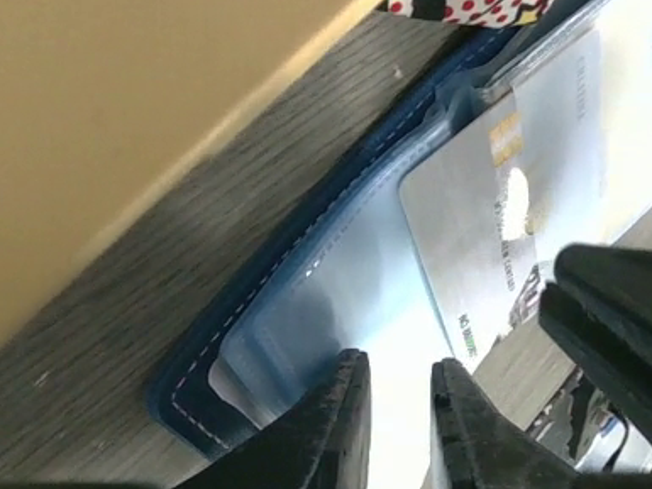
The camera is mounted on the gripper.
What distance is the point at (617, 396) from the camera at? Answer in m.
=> 0.148 meters
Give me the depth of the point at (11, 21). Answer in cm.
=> 6.6 centimeters
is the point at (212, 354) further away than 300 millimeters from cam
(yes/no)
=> no
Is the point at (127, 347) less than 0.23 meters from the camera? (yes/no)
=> yes
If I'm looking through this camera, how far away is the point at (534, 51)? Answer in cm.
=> 14.7 centimeters
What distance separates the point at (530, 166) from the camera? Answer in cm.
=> 16.7 centimeters
